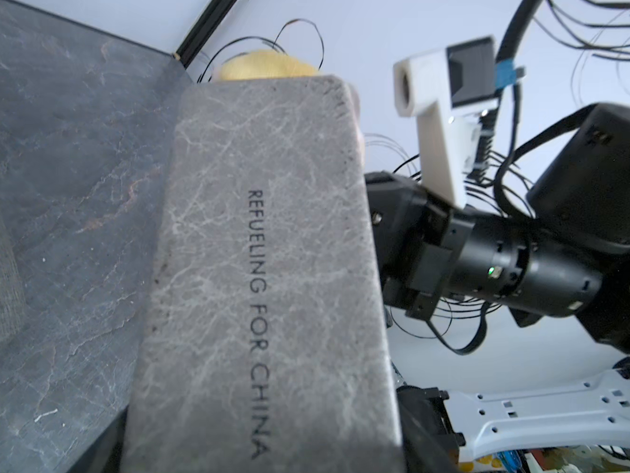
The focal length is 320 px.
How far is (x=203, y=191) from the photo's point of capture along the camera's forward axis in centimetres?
9.9

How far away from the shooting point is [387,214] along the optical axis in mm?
203

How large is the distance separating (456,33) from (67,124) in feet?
2.08

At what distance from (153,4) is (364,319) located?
728 millimetres

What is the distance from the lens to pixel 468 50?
187 millimetres

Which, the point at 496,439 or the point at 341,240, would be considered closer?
the point at 341,240

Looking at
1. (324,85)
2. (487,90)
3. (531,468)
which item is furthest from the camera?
(531,468)

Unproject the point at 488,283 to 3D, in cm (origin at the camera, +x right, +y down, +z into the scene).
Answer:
(10.7, 2.8, 22.3)

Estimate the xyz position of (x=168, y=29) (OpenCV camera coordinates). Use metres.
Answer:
(-0.320, -0.422, 0.638)

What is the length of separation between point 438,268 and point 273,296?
128 mm

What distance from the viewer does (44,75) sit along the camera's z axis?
0.35m

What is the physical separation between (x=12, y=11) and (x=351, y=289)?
56.9 centimetres

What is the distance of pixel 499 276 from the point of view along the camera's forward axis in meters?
0.22

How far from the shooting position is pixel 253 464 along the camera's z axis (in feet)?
0.24

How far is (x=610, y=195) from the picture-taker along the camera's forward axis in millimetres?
201

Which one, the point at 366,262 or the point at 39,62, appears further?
the point at 39,62

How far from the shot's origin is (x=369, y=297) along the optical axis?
3.60 inches

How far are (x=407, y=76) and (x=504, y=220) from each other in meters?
0.11

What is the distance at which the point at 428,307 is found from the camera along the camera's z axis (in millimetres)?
197

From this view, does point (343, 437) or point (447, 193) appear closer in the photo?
point (343, 437)

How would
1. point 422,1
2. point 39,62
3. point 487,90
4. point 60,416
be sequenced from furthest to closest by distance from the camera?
1. point 422,1
2. point 39,62
3. point 60,416
4. point 487,90

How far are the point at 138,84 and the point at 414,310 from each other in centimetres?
55.8

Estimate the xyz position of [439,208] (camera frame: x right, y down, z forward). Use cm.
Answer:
(7.1, -1.6, 20.1)
